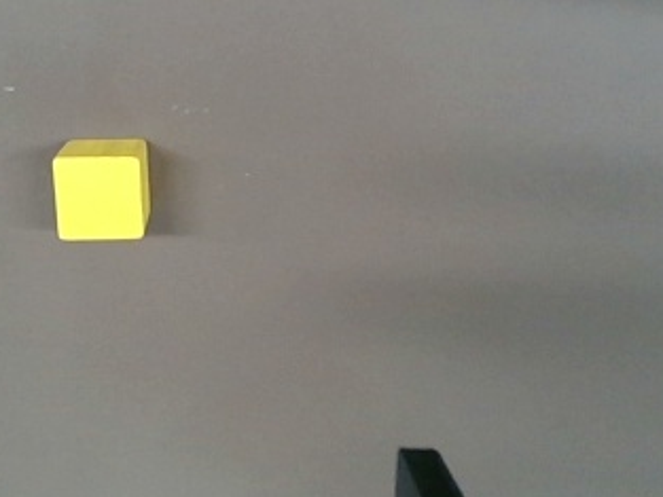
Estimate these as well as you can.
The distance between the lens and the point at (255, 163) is 19.8in.
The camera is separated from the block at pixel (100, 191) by 17.5in.
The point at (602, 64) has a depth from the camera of 19.8in.
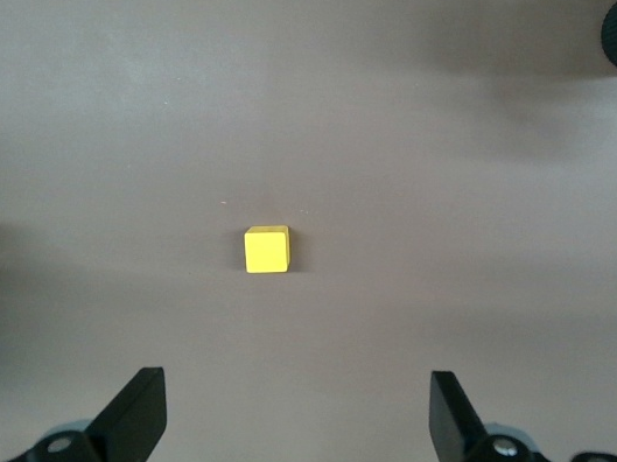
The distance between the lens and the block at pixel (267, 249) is 21.3in.
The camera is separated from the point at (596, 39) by 20.4in.
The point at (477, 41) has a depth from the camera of 20.9in.
